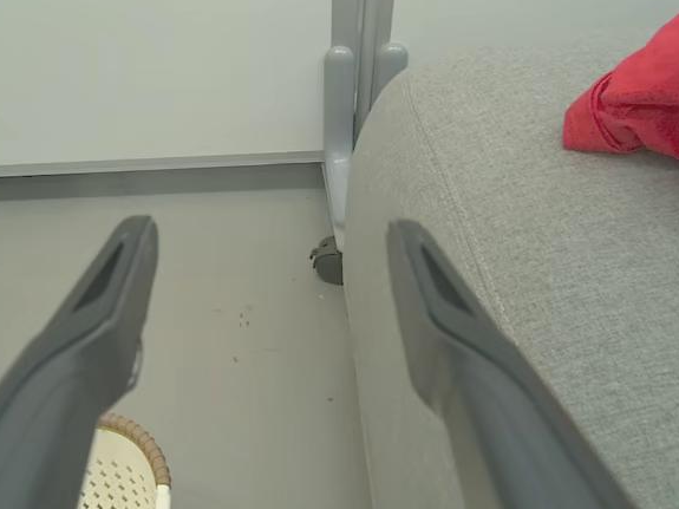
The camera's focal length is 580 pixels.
From the viewpoint of this photo, pixel (x=639, y=37) is 45.8 centimeters away.
The camera is separated from pixel (x=280, y=263) by 76.5 centimeters.
The distance from the camera to pixel (x=374, y=141) is 47.2 centimeters.
